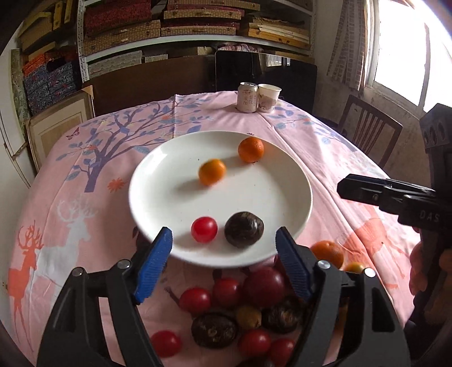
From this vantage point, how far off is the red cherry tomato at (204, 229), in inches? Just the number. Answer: 7.1
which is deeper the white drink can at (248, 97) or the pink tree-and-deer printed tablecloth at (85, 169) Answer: white drink can
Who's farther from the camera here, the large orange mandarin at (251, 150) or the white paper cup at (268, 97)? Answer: white paper cup
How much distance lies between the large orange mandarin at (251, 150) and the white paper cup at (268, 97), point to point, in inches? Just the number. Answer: 11.8
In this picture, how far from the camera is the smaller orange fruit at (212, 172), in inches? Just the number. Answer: 9.5
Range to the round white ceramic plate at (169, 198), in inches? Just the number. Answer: 9.5
